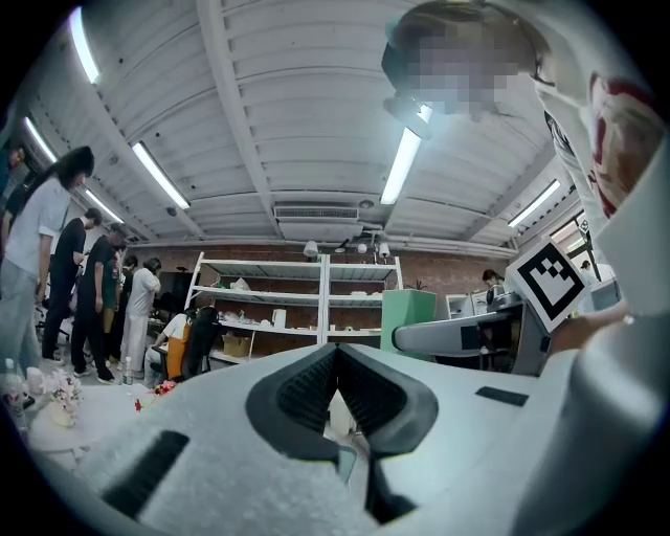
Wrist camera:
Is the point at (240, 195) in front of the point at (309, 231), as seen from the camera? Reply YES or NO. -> YES
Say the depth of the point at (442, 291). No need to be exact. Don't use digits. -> Two hundred seventy-one centimetres
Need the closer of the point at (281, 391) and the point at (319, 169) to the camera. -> The point at (281, 391)
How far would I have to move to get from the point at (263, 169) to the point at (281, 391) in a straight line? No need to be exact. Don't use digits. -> Two hundred fifty-three centimetres
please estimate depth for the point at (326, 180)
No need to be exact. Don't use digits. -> Two hundred thirteen centimetres
